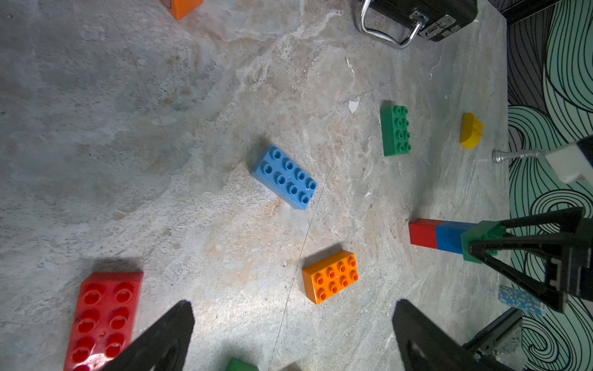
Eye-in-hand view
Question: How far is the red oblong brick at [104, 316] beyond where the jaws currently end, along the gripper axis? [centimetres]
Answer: Estimated 2.5 cm.

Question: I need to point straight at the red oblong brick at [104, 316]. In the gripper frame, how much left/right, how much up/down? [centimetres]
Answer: Shift 12.4 cm to the left and 4.4 cm down.

